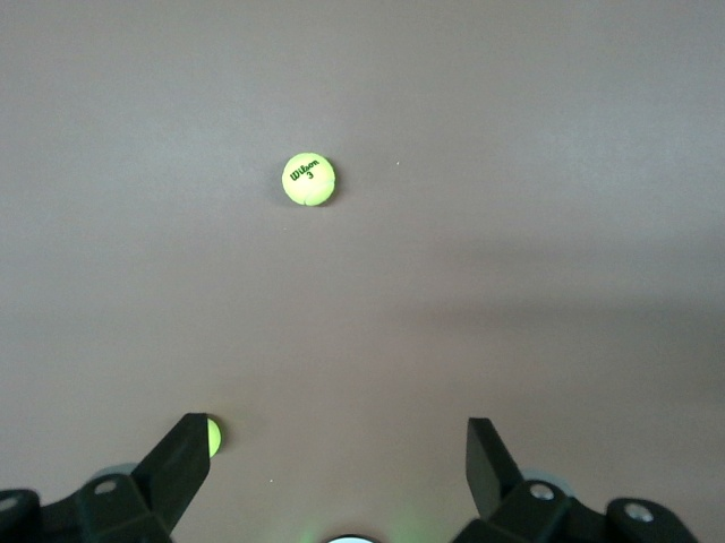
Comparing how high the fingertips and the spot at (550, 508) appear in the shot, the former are higher.
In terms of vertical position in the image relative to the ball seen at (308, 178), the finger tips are further down.
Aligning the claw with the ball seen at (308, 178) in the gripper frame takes 6.3 centimeters to the left and 15.2 centimeters up.
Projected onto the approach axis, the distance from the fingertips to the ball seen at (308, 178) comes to 40.9 centimeters.
